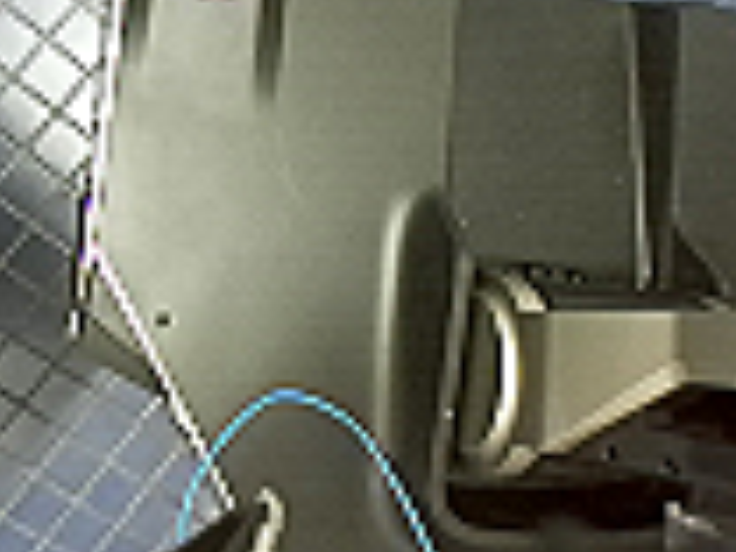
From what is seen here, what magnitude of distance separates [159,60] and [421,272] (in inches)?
8.21

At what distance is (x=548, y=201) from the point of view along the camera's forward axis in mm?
493

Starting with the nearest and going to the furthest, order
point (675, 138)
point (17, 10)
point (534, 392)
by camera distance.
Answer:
point (534, 392) → point (675, 138) → point (17, 10)

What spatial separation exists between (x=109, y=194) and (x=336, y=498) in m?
0.232

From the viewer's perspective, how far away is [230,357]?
383mm

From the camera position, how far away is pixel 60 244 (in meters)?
0.638

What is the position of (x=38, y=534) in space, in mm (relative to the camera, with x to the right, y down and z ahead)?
(-350, 275, 654)

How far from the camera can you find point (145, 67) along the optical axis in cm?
38.3

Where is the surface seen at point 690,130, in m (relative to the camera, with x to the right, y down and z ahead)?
(0.248, -0.112, 0.499)

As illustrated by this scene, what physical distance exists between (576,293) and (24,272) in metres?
0.536

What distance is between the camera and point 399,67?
43.4cm

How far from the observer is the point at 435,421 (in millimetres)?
390

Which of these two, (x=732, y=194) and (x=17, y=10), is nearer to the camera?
(x=732, y=194)

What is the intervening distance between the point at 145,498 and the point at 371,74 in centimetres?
52.1

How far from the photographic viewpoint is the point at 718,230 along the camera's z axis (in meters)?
0.499

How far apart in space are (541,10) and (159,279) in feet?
1.228

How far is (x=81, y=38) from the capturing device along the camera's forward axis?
0.631 meters

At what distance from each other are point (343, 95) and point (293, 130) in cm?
4.2

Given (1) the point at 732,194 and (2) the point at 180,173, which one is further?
(1) the point at 732,194

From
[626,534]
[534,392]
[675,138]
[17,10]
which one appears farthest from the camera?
[17,10]

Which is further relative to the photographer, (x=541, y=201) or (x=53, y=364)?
(x=53, y=364)

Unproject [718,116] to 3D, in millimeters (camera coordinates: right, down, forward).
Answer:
(274, -125, 507)

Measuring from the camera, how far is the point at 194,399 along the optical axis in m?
0.374
